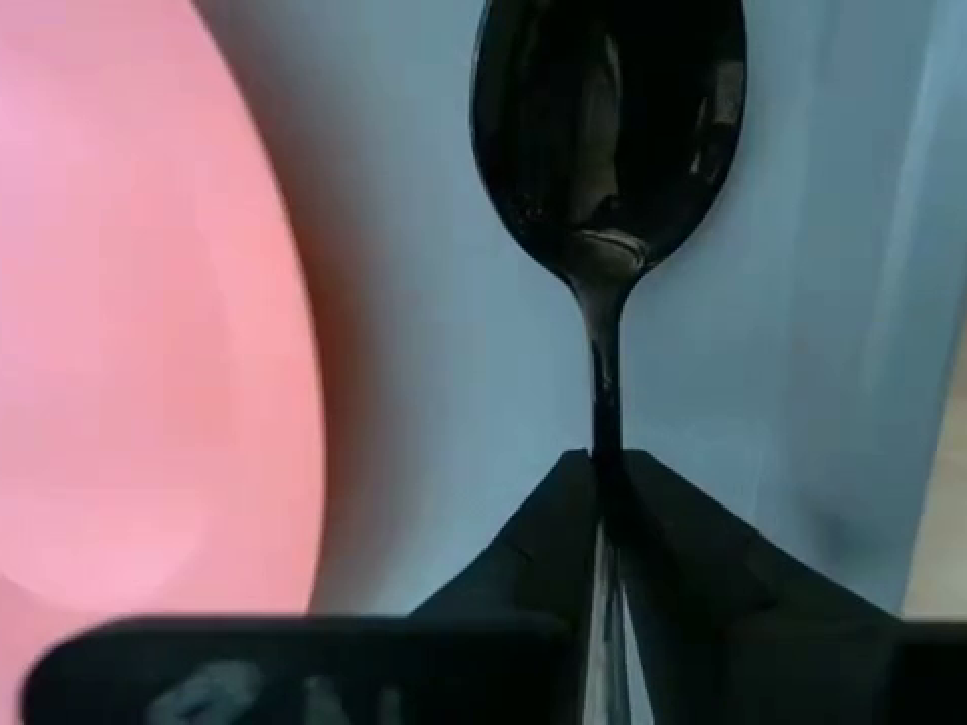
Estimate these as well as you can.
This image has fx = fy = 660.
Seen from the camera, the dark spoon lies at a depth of 3.7 inches.
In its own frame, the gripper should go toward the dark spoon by 0.1 inches to the left and 2.4 inches up.
